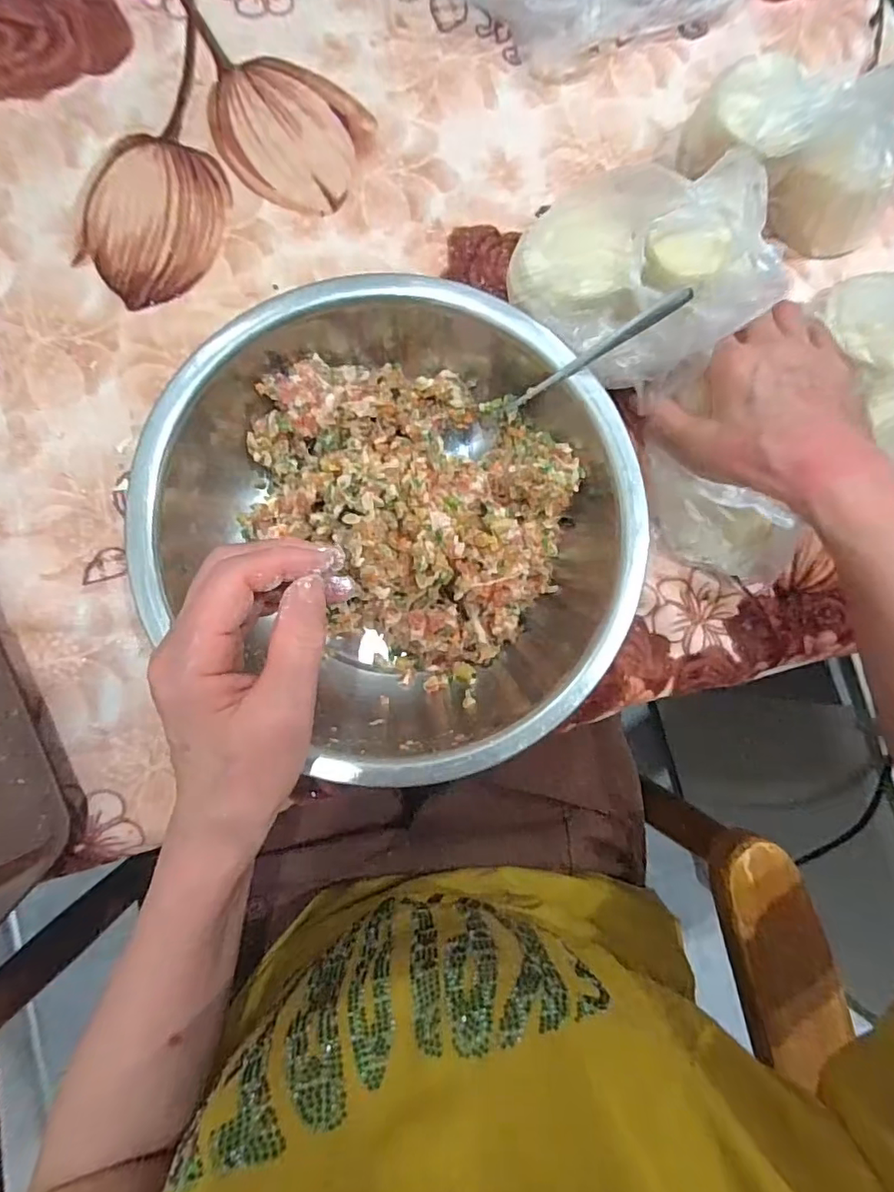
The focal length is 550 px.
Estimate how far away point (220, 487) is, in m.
0.300
